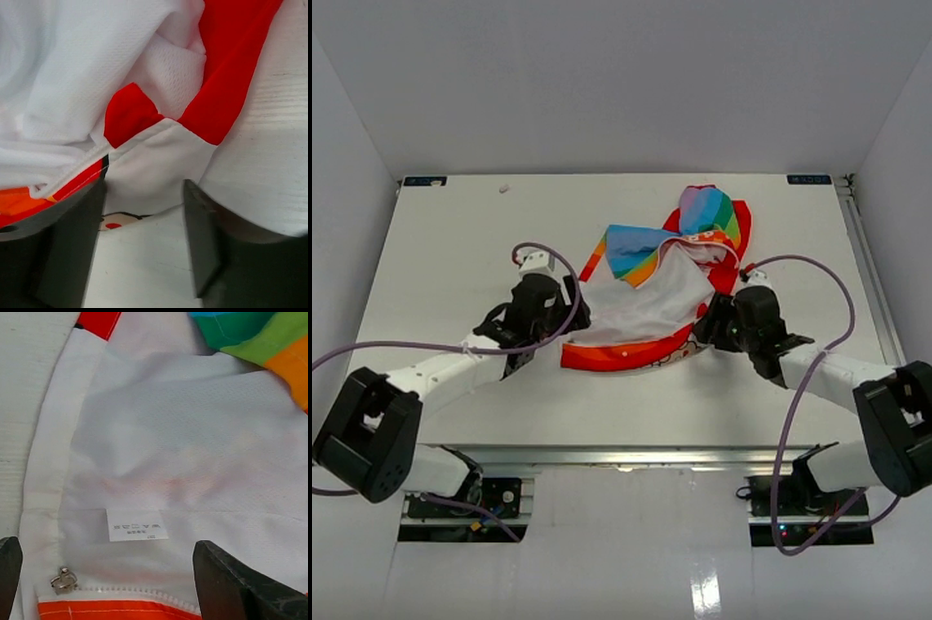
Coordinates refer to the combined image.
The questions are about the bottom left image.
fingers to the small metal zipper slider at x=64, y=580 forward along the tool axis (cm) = 2.3
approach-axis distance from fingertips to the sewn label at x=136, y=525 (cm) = 5.9
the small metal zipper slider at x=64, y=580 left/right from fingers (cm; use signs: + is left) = 2.7
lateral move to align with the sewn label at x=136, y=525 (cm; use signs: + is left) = -1.6
